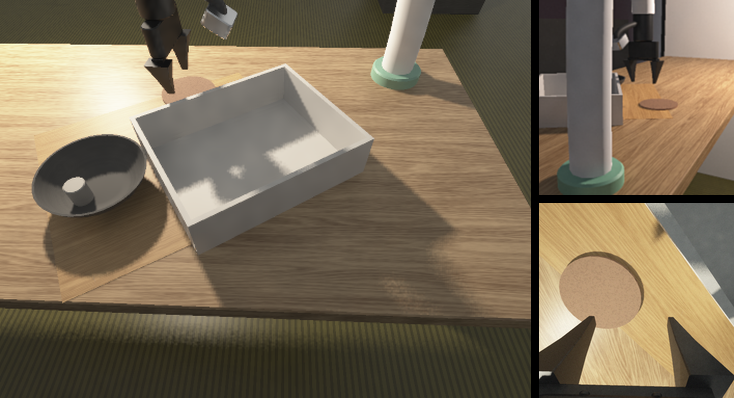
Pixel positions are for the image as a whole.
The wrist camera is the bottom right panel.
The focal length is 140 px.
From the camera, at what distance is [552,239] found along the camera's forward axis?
150 mm

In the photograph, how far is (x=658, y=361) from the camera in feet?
0.777

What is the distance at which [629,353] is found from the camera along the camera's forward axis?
0.233 meters

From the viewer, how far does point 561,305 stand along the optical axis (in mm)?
194

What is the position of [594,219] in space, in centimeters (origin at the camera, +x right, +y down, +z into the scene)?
(-4.0, -7.7, 13.7)

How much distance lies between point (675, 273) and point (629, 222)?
0.071 m

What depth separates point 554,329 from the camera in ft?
0.714

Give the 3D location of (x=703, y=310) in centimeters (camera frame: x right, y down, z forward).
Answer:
(8.5, 1.2, 17.9)

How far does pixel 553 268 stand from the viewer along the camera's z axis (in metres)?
0.167

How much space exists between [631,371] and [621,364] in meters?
0.026

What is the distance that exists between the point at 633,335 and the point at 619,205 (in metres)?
0.160

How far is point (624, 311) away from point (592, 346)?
0.093 m

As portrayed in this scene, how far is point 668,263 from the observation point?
0.153 meters

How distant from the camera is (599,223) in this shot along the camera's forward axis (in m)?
0.139

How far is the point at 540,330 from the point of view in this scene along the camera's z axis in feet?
0.727

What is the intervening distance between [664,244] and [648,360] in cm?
18.4

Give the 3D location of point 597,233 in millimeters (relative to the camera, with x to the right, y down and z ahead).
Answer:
(-38, -66, 143)

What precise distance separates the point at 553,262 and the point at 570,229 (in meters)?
0.044
